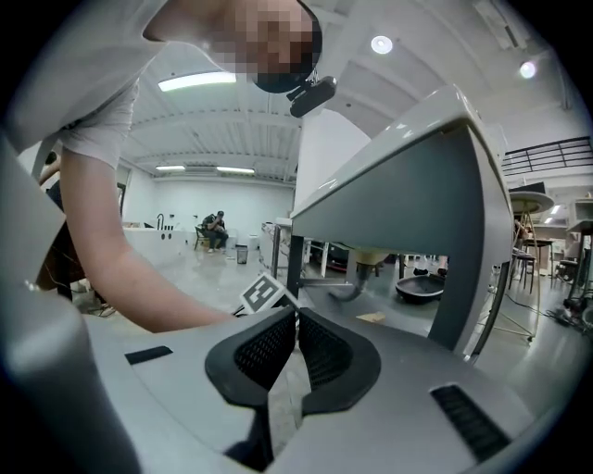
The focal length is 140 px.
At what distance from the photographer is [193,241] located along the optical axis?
4.01m

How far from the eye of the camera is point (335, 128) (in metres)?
2.67

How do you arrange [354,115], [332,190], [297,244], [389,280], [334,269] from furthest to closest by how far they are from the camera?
[354,115] → [334,269] → [389,280] → [297,244] → [332,190]

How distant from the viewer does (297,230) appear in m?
0.53

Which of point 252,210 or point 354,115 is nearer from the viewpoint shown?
point 354,115

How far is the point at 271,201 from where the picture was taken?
184.90 inches

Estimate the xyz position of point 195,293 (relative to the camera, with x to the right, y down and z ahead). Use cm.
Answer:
(-107.4, 59.0, 120.8)

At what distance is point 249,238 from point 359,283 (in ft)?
14.94

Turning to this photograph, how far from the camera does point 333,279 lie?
0.71m

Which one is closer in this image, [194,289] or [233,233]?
[194,289]

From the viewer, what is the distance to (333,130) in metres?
2.65

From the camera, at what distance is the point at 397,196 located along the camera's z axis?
0.316 ft

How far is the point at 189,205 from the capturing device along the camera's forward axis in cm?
425.1

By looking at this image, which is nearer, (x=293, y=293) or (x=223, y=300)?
(x=293, y=293)

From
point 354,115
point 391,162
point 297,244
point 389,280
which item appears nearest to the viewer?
point 391,162

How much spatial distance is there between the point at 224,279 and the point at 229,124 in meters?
2.97

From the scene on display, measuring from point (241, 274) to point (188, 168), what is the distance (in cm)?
431.2

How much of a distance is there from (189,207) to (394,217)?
19.254 ft

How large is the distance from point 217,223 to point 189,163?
2.48 meters

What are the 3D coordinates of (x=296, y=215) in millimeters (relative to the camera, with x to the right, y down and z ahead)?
(-8, -87, 540)

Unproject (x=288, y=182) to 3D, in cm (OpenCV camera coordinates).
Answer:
(-31.8, -186.1, 455.2)

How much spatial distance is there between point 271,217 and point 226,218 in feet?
5.16

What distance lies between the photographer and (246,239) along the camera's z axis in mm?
4707
